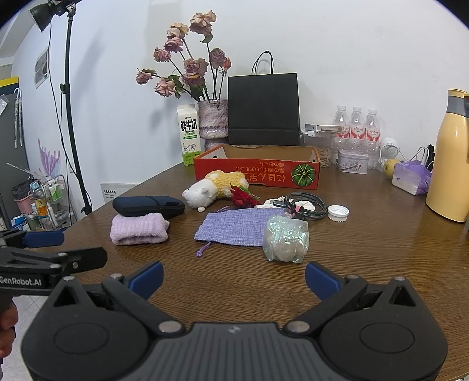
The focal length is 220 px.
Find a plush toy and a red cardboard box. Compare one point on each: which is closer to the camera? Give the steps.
Plush toy: pixel (215, 185), depth: about 45.3 cm
Red cardboard box: pixel (271, 166), depth: about 51.3 cm
Compare the depths: 45.3 < 51.3
Answer: plush toy
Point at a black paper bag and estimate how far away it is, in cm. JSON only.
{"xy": [263, 103], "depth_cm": 67.5}
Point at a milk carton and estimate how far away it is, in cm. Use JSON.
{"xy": [188, 118], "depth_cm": 73.0}
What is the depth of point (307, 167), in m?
0.489
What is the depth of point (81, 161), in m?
1.252
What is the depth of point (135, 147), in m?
1.050
